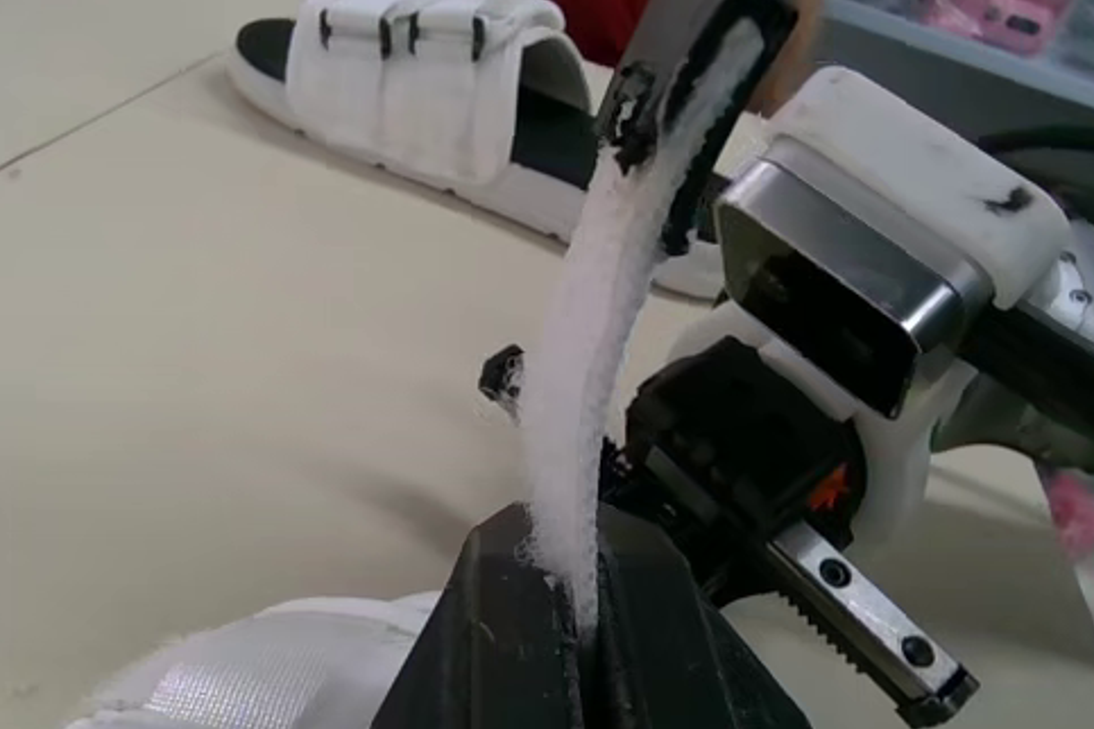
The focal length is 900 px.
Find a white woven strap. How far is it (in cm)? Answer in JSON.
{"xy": [404, 78], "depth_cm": 35.7}
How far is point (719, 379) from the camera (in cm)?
17.6
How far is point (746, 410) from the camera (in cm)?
17.2
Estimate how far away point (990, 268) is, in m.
0.13
